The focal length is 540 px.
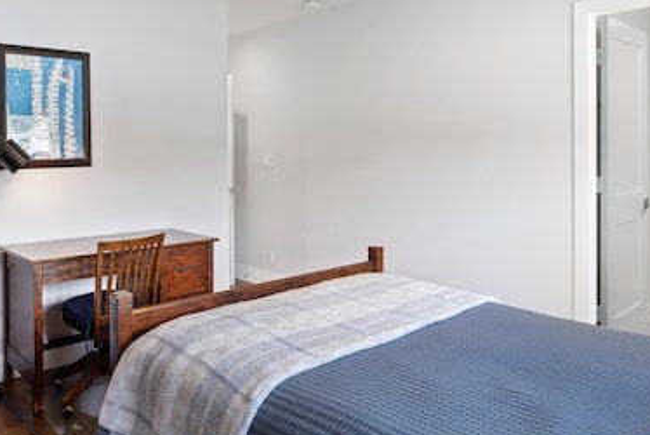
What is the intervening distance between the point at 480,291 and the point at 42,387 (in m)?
2.76

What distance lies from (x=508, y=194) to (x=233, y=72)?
10.0 feet

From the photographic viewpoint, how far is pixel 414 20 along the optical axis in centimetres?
399

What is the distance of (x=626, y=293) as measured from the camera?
4.02 metres

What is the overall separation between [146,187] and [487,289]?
2.39m

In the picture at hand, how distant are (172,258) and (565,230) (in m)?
2.33

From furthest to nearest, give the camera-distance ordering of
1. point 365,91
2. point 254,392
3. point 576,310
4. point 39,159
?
1. point 365,91
2. point 576,310
3. point 39,159
4. point 254,392

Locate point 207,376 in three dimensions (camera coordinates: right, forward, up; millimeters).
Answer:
(-316, 1447, -416)

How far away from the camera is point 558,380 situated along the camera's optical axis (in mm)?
1549

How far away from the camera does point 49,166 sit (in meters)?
3.03

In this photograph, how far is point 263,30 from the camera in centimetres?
509

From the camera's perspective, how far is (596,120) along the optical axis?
3610mm

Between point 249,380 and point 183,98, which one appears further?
point 183,98

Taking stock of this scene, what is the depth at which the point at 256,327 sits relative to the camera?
171cm

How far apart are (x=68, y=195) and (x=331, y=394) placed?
247 centimetres

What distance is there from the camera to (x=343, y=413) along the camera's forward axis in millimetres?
1276

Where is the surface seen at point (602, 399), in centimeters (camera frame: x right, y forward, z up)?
(64, 145, -42)

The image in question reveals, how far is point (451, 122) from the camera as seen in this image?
3.91m

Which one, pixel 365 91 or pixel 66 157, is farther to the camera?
pixel 365 91

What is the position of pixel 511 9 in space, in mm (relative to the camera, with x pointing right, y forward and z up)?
(1166, 3551, 1331)

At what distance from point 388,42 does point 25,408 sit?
340cm

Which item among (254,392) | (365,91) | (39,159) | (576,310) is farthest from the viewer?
(365,91)
